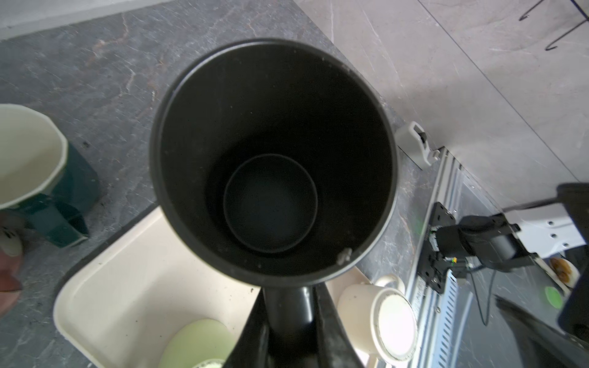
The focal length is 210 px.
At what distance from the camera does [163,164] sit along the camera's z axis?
6.1 centimetres

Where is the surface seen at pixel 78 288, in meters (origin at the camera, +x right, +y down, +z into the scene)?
(-0.231, 0.114, 0.220)

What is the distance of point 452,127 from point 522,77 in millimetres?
169

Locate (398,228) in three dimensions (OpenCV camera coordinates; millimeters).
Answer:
(226, 109, 448)

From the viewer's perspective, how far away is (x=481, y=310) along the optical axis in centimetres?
45.9

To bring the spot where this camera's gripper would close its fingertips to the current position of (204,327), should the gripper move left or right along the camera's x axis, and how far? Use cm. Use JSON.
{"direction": "left", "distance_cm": 10.0}

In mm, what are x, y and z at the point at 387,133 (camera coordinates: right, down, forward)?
(34, -14, 75)

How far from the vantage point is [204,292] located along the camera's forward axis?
0.27 m

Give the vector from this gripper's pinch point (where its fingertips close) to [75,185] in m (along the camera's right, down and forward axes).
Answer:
(-0.203, -0.041, 0.097)

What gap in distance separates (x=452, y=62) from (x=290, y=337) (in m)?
0.68

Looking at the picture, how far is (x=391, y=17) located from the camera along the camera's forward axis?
536mm

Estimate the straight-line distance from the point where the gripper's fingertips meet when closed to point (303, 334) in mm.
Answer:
30

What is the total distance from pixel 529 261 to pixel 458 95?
1.320 ft

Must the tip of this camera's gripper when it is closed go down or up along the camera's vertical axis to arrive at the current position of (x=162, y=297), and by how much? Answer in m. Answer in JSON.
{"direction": "down", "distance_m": 0.087}

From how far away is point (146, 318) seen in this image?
0.23 metres

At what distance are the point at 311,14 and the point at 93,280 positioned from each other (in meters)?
0.76

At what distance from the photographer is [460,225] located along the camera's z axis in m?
0.42

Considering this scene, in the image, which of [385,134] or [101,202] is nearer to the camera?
[385,134]

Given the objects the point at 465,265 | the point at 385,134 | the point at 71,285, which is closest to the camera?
the point at 385,134

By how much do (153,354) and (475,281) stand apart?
0.64 m

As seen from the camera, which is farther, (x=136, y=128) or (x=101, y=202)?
(x=136, y=128)

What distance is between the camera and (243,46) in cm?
7.4

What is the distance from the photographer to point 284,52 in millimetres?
80

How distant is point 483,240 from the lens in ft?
1.20

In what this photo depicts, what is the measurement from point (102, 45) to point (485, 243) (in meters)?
0.71

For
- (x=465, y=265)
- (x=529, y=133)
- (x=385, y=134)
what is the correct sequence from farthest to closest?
(x=529, y=133) > (x=465, y=265) > (x=385, y=134)

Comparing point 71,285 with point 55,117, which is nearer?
point 71,285
